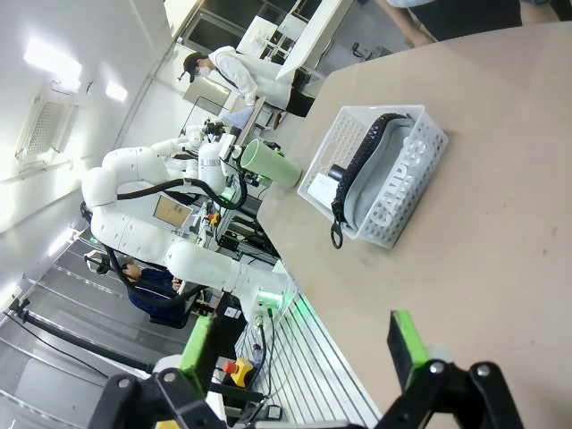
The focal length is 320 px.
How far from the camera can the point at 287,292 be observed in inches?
38.82

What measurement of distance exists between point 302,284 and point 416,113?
408 mm

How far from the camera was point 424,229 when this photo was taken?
0.420 m

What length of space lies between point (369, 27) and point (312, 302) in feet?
11.918

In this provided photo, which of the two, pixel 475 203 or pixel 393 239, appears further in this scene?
pixel 393 239

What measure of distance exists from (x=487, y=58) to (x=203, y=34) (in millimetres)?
5471

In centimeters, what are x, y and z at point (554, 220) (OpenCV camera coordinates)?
(27.1, -0.1, 24.8)

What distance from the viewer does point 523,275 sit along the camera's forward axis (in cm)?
26.2

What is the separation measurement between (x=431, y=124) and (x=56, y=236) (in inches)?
184.73

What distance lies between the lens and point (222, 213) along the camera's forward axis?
7.563ft

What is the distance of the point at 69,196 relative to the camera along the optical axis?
12.054 feet

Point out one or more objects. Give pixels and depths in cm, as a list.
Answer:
- basket (407,191): 44.4 cm

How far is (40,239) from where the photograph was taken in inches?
125.44

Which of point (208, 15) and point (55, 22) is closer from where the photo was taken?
point (55, 22)

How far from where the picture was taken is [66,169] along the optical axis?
3.184 metres

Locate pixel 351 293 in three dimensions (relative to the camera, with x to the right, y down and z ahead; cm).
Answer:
(10.6, 11.8, 51.3)

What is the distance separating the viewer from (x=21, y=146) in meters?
1.981

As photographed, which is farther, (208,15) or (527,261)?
(208,15)
